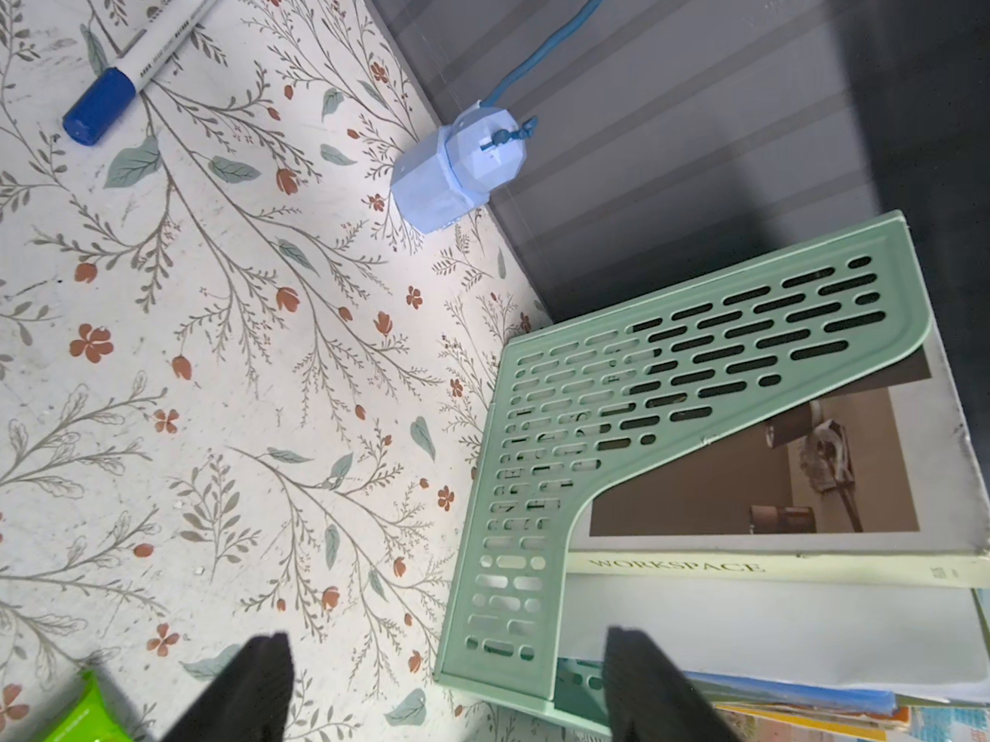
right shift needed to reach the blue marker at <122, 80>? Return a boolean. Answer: false
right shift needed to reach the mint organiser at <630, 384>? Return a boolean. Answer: true
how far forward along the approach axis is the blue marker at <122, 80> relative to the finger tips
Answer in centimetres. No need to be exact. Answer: about 22 centimetres
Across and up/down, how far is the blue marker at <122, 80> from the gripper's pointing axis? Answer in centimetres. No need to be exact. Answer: left 16 centimetres, up 10 centimetres
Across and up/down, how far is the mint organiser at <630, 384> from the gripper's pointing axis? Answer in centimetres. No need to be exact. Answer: right 13 centimetres, down 7 centimetres
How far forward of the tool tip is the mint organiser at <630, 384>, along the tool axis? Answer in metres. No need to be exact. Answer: about 0.24 metres
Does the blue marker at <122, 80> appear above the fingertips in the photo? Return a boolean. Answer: true
